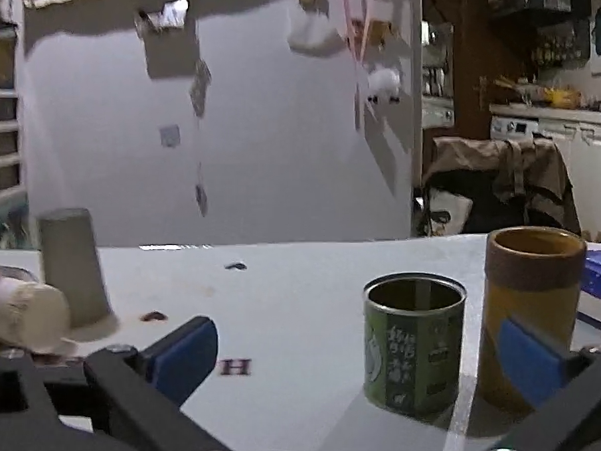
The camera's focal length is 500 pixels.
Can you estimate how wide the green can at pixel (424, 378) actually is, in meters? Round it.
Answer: 0.07m
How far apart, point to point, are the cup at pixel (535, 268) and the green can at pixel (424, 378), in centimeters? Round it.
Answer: 11cm
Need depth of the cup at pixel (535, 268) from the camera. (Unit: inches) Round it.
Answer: 12in
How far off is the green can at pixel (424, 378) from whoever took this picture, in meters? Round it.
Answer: 0.32m
